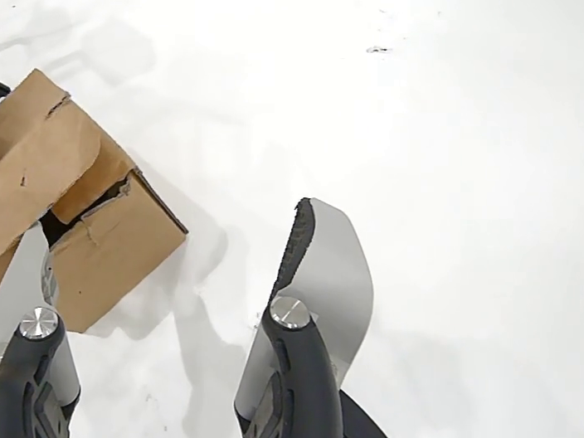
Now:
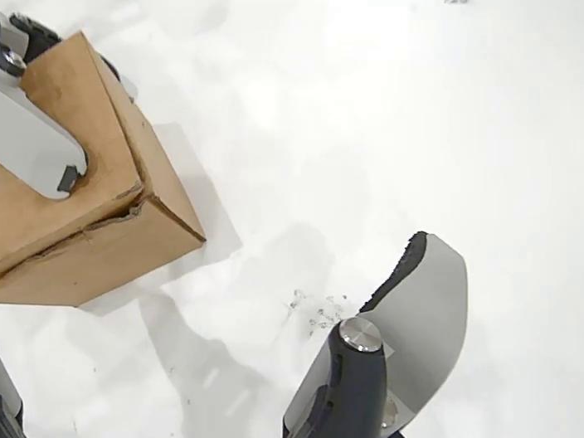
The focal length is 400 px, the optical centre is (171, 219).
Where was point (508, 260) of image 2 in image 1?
[443, 272]
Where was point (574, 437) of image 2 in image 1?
[519, 430]
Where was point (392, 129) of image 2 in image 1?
[333, 163]
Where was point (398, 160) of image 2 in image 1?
[340, 190]
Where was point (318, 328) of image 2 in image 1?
hidden
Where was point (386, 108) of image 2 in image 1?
[326, 145]
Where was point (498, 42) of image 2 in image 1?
[417, 83]
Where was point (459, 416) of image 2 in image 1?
[414, 420]
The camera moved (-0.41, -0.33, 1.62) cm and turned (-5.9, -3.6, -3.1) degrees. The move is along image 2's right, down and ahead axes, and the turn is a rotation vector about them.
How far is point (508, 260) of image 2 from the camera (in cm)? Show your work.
In image 1: (443, 272)
Lens distortion: too large to triangulate
Estimated depth ≈ 15.6 cm
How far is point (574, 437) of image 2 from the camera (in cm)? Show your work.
In image 1: (519, 430)
Lens distortion: too large to triangulate
Estimated depth ≈ 13.6 cm
